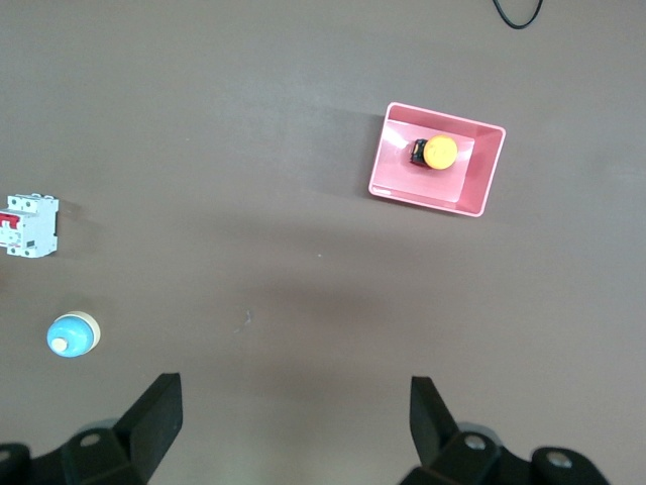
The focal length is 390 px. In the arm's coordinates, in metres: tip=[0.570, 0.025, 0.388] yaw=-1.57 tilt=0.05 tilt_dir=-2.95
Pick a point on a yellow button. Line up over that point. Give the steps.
Yellow button: pixel (440, 151)
Going straight down, the gripper lands at: (312, 240)
Gap right in the image ≈ 0.149 m
Gap up in the image ≈ 0.116 m
Image right, in the arm's axes = (cos(yaw), sin(yaw)) = (cos(-1.57), sin(-1.57)) = (0.001, -1.000)
Image up, in the arm's axes = (-sin(yaw), cos(yaw)) = (1.000, 0.001)
Move = gap right × image right + gap up × image up = 0.149 × (0.001, -1.000) + 0.116 × (1.000, 0.001) = (0.116, -0.149) m
Goal = tip + move = (0.570, 0.025) + (0.116, -0.149) = (0.686, -0.124) m
Distance to move = √(0.116² + (-0.149)²) = 0.189 m
Lined up before moving (within 0.02 m)? 0.189 ≥ 0.02, so no
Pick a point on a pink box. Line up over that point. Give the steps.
Pink box: pixel (456, 189)
Going straight down, the gripper lands at: (312, 240)
Gap right in the image ≈ 0.200 m
Gap up in the image ≈ 0.069 m
Image right, in the arm's axes = (cos(yaw), sin(yaw)) = (cos(-1.57), sin(-1.57)) = (0.001, -1.000)
Image up, in the arm's axes = (-sin(yaw), cos(yaw)) = (1.000, 0.001)
Move = gap right × image right + gap up × image up = 0.200 × (0.001, -1.000) + 0.069 × (1.000, 0.001) = (0.069, -0.200) m
Goal = tip + move = (0.570, 0.025) + (0.069, -0.200) = (0.639, -0.175) m
Distance to move = √(0.069² + (-0.200)²) = 0.212 m
Lined up before moving (within 0.02 m)? 0.212 ≥ 0.02, so no
